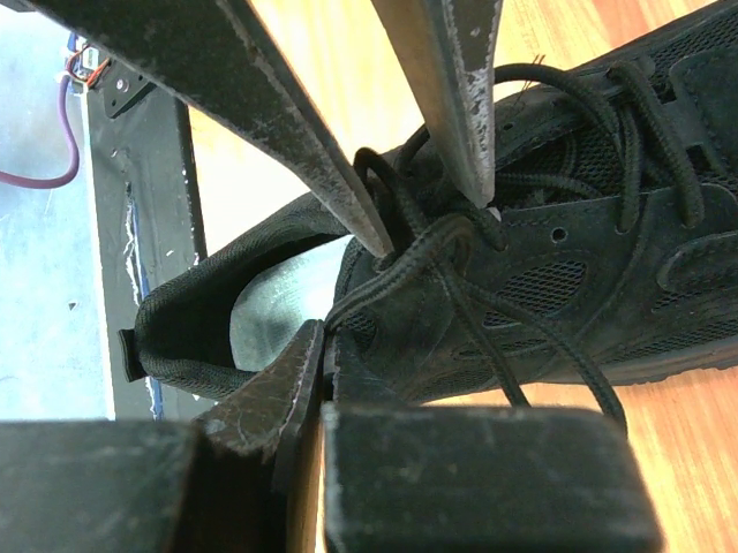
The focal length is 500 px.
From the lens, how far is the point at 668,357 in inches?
5.86

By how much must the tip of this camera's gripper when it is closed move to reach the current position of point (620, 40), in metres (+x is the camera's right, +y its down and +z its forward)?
(0.114, -0.113, 0.054)

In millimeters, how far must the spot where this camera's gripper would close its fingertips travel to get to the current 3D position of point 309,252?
51

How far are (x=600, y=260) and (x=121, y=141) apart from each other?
397mm

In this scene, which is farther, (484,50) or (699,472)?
(699,472)

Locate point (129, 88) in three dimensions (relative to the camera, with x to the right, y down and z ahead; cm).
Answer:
(-19.7, -15.5, 39.5)

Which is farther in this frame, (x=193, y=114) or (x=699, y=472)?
(x=193, y=114)

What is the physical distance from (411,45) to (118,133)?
39.4 cm

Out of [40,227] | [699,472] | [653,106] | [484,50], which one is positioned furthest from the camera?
[40,227]

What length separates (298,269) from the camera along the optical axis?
0.200 m

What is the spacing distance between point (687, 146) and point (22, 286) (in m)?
0.568

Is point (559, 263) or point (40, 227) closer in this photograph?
point (559, 263)

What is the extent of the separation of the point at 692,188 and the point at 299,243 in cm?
12.3

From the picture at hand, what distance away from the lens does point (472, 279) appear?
137 millimetres

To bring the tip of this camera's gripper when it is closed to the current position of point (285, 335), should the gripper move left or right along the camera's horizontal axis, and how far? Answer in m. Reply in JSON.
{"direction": "left", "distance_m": 0.024}

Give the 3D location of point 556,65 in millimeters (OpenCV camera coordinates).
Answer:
(81, -91, 216)

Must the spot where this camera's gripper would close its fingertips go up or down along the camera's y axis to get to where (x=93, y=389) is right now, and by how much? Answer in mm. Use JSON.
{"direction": "down", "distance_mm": 76}

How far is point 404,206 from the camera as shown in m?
0.126

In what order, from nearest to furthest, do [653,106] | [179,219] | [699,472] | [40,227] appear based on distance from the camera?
[653,106], [699,472], [179,219], [40,227]

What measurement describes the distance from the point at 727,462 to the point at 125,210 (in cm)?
40.4

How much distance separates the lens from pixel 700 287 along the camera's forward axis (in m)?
0.135

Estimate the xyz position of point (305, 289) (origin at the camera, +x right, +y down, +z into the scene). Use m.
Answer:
(-0.026, 0.005, 0.203)

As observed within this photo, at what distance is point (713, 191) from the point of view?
12.1cm

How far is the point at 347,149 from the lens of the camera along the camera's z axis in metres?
0.275

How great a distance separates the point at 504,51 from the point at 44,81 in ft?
1.646

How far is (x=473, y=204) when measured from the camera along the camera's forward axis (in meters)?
0.128

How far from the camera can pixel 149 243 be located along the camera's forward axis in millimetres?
371
